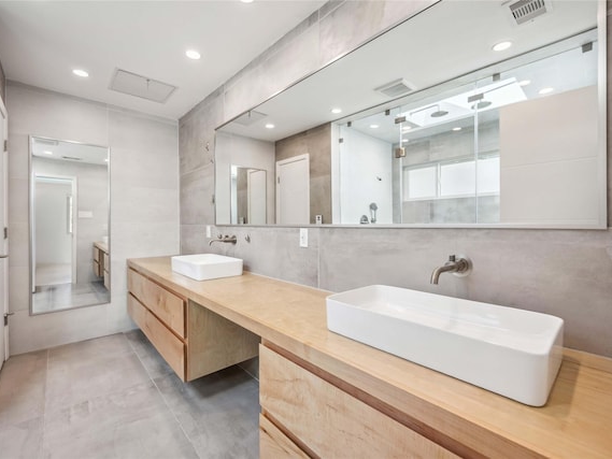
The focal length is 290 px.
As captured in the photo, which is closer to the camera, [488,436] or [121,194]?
[488,436]

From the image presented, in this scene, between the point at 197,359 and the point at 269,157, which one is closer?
the point at 197,359

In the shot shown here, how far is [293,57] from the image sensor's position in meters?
1.83

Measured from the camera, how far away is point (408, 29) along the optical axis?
127 centimetres

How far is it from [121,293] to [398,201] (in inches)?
120

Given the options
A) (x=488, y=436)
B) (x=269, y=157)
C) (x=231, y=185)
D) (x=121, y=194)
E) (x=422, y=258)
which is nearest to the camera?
(x=488, y=436)

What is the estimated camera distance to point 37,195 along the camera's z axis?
260 centimetres

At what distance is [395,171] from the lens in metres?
1.35

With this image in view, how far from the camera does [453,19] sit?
3.80 feet

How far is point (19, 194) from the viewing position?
8.27 feet

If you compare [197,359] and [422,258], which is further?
[197,359]

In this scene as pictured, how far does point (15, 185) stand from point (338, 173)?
9.28 ft

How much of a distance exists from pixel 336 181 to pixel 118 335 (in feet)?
9.31

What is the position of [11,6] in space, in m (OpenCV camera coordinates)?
(-1.67, -1.26, 1.64)

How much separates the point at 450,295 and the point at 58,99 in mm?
3581

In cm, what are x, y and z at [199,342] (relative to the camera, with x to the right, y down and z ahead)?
(-64, 68, 176)

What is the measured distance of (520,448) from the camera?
50 centimetres

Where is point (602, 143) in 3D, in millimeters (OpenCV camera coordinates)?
(858, -249, 851)

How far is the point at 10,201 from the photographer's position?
8.16 feet

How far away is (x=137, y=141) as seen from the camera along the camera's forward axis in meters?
3.14

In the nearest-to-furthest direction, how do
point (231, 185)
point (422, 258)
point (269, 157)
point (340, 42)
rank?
point (422, 258) < point (340, 42) < point (269, 157) < point (231, 185)

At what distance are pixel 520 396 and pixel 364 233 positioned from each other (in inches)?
36.6

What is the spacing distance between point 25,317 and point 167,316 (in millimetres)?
1683
